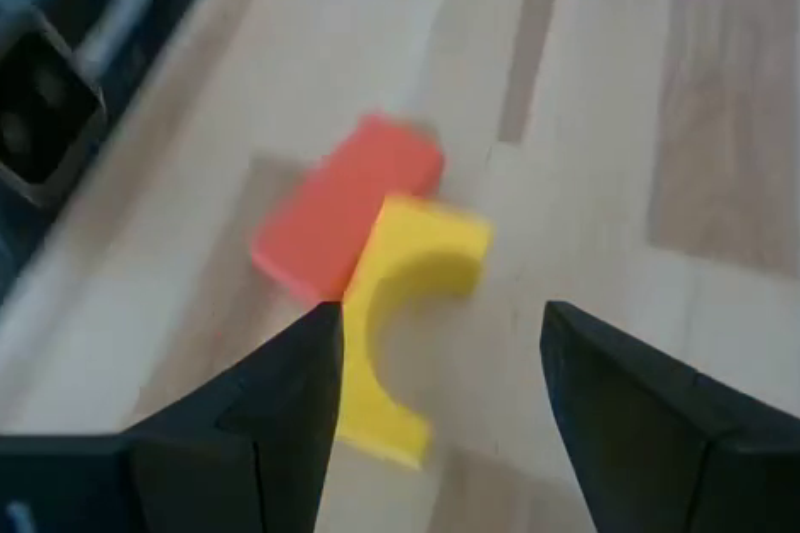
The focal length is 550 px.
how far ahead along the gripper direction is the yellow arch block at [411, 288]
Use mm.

45 mm

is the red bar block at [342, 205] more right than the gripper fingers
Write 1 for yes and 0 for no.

0

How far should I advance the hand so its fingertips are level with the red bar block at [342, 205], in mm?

58 mm

